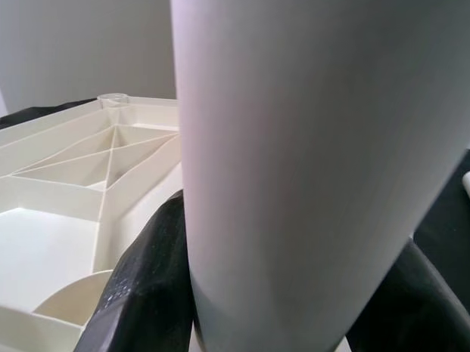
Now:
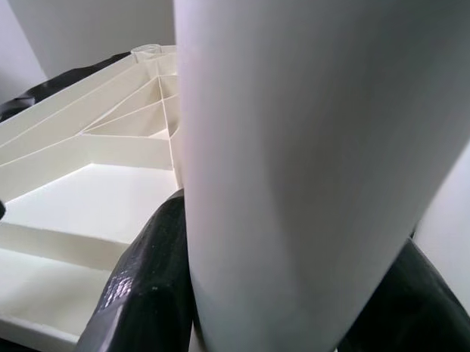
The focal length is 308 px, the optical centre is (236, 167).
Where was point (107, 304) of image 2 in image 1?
on the gripper
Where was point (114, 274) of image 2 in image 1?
on the gripper
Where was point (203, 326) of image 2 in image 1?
on the gripper
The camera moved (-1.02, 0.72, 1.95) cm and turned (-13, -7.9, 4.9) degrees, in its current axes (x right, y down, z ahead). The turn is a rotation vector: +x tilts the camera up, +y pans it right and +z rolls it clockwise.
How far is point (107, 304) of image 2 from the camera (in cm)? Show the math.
Match in image 1: it moves with the camera, so can't triangulate
Depth ≈ 5.6 cm
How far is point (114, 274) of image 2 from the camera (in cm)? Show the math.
Match in image 1: it moves with the camera, so can't triangulate
Depth ≈ 6.0 cm
